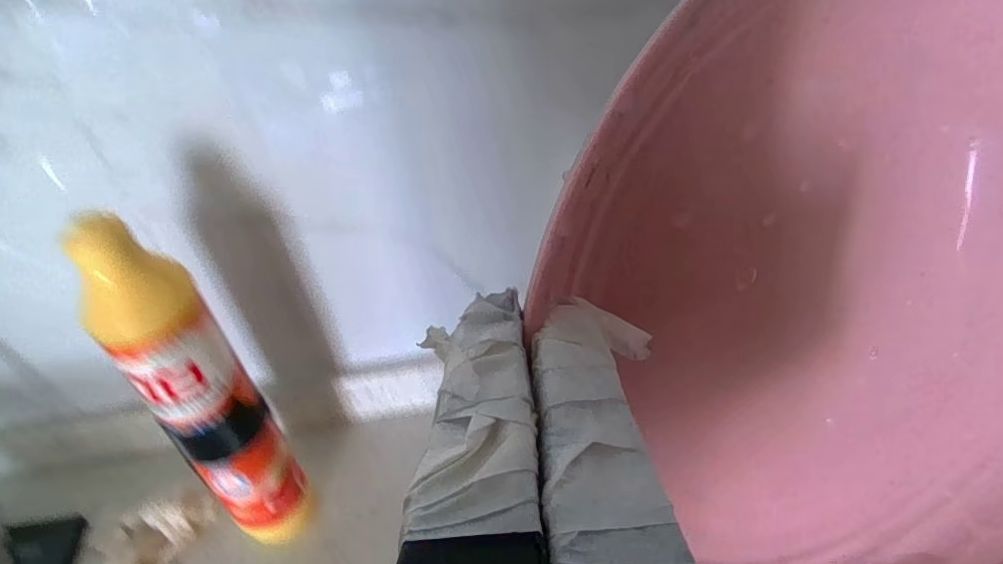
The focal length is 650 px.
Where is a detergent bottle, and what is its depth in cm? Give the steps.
Position in the image: (190, 388)
Edges: (147, 404), (228, 342)
Size in the image = √((228 − 147)² + (404 − 342)²) = 102 px
Actual size ≈ 5.3 cm
Depth = focal length × actual size / size in the image = 650 × 5.3 / 102 = 33.8 cm
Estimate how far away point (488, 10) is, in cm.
34.5
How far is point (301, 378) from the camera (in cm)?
51.7
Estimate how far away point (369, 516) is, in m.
0.448
